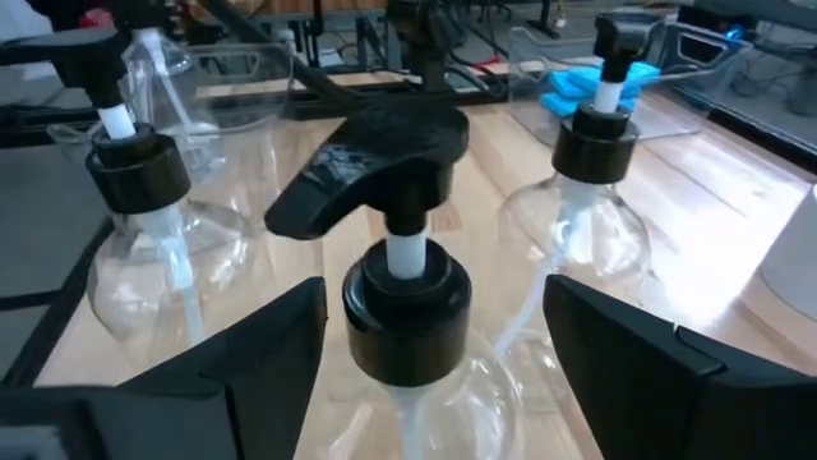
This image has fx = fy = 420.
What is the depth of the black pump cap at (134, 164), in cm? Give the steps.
Actual span ≈ 2.6 cm
Edge pixels: (124, 139), (152, 210)
Span in the image = √((152 - 124)² + (210 - 139)²) = 76 px
Distance = focal length × actual span / span in the image = 420 × 2.6 / 76 = 14.4 cm
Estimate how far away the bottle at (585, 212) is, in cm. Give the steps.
Actual span ≈ 6.1 cm
Edge pixels: (503, 203), (640, 219)
Span in the image = √((640 - 503)² + (219 - 203)²) = 138 px
Distance = focal length × actual span / span in the image = 420 × 6.1 / 138 = 18.6 cm
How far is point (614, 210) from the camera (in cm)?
17.6
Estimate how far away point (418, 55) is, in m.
0.565
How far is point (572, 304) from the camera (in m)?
0.093
